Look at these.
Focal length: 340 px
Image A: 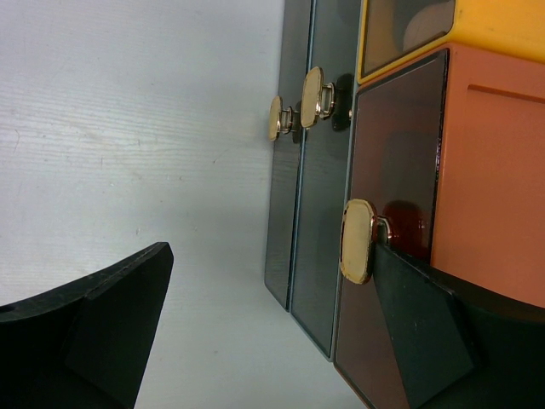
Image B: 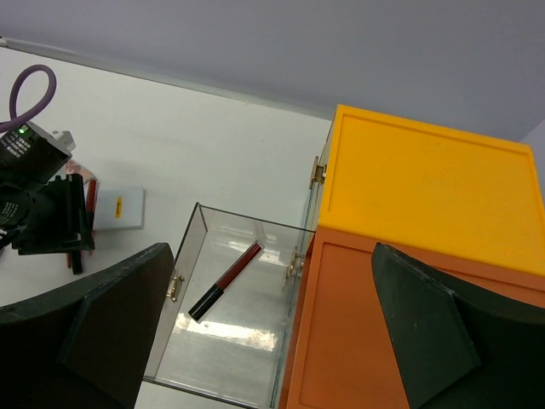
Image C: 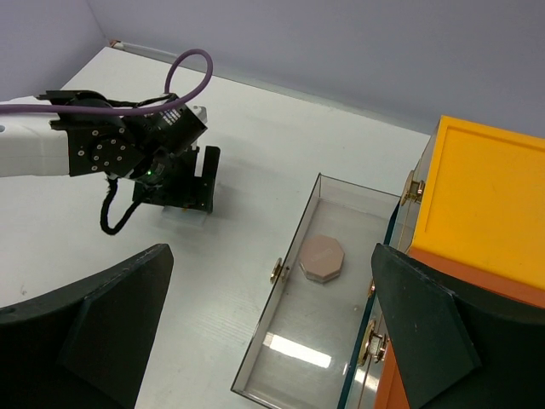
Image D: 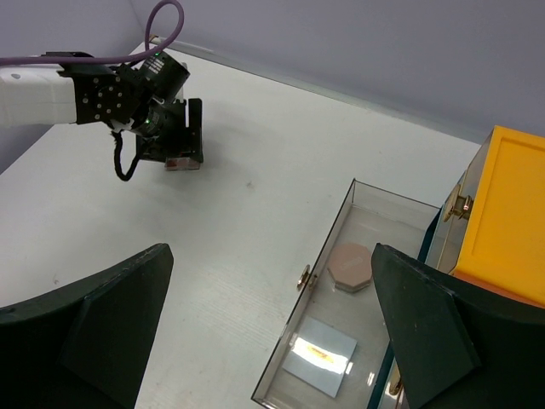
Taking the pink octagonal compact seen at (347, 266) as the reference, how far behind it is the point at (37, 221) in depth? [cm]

Approximately 12.7 centimetres.

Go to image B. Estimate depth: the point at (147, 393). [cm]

Approximately 43.8 centimetres.

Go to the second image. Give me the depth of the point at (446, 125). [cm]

Approximately 68.3 centimetres.

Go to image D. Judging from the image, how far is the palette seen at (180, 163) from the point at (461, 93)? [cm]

Approximately 50.6 centimetres.

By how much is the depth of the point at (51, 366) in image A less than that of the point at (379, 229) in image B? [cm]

25.0 centimetres.

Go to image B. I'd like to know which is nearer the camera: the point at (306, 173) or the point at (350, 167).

The point at (350, 167).

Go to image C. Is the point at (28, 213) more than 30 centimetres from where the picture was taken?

Yes.

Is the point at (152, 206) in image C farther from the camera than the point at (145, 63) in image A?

Yes.

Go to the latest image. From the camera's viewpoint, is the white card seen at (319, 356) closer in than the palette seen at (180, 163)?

Yes.

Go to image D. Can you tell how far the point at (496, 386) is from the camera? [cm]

Approximately 6.6 centimetres.

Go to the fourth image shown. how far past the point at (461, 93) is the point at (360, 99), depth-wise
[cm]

Approximately 10.9 centimetres.

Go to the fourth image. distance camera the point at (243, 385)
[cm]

Approximately 44.0 centimetres.

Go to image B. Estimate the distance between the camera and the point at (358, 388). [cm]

Approximately 25.5 centimetres.

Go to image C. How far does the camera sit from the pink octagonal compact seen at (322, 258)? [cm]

Approximately 49.6 centimetres.

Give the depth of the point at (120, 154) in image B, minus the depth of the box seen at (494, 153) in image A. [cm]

48.2 centimetres.

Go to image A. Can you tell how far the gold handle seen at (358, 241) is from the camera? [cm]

Approximately 15.6 centimetres.

